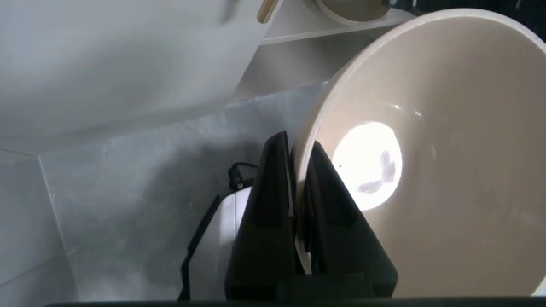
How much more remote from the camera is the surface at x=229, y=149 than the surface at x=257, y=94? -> ~13.2 cm.
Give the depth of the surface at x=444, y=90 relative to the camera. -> ~12.5 cm.
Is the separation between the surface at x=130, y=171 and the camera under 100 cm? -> Yes.
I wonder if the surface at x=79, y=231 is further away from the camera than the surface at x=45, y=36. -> Yes.
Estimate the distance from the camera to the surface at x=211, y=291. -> ~51.3 cm.
